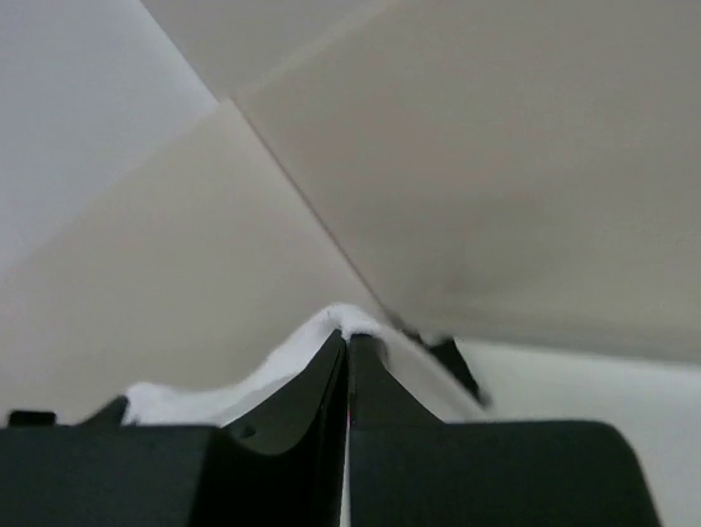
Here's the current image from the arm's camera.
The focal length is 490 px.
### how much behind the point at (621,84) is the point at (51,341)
26.3 cm

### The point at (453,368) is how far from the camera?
74.4 cm

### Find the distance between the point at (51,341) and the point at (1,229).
16.5 cm

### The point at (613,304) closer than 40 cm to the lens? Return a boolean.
false

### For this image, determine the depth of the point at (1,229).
66.9 cm

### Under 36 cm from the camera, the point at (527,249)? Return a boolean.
false

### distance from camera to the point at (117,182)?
75.4 cm

